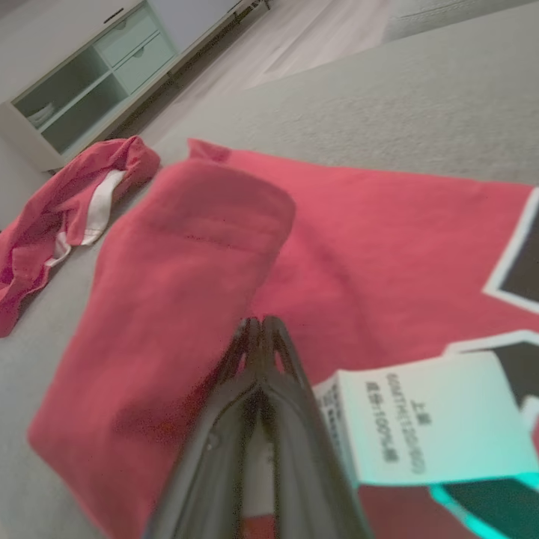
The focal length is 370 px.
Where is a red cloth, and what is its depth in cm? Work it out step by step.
Location: (11, 268)
Edge pixels: (28, 201), (76, 245)
Span in pixels = sqrt((76 - 28)^2 + (245 - 201)^2) = 65 px
Actual span ≈ 6.1 cm
Distance from the camera = focal length * actual span / span in pixels = 370 * 6.1 / 65 = 34.7 cm
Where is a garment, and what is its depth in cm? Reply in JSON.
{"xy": [407, 266], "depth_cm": 10.4}
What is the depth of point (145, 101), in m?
2.44
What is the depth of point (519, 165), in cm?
14.2
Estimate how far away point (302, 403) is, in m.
0.07
